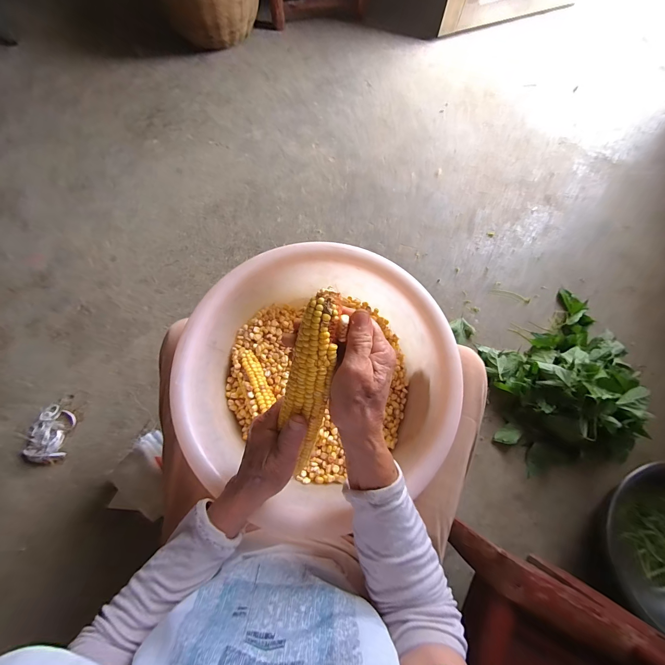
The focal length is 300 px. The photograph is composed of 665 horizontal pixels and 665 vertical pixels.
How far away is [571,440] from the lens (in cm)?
69.4

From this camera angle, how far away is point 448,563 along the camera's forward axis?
27.51 inches

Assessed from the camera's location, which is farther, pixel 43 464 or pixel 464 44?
pixel 464 44

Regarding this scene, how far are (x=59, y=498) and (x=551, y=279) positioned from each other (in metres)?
1.42

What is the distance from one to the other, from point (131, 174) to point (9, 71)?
2.273 ft

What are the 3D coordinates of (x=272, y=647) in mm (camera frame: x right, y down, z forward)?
(-51, 265, 255)

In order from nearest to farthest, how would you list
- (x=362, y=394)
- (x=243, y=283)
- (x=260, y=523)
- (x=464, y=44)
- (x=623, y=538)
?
(x=362, y=394) → (x=260, y=523) → (x=243, y=283) → (x=623, y=538) → (x=464, y=44)

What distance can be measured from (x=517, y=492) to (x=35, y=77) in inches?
78.77

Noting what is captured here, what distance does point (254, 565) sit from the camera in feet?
1.05

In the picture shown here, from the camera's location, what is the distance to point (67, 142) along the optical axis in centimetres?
95.9

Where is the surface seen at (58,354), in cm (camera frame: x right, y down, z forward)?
(-71.9, 5.7, 79.5)

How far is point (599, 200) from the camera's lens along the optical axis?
99.1 cm

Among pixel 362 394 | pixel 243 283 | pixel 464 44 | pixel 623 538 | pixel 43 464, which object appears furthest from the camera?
pixel 464 44

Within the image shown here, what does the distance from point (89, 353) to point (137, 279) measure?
0.23 meters

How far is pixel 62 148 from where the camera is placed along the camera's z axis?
3.123 feet

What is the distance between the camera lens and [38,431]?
0.74 m

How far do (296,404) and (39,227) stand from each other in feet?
3.53

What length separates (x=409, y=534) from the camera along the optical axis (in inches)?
11.25

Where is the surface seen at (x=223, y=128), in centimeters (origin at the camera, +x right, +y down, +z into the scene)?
(-36.6, -68.6, 102.2)

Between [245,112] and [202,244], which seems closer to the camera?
[202,244]

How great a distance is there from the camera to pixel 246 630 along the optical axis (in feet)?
0.88

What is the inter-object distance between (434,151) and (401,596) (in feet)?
3.78

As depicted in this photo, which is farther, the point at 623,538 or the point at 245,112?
the point at 245,112
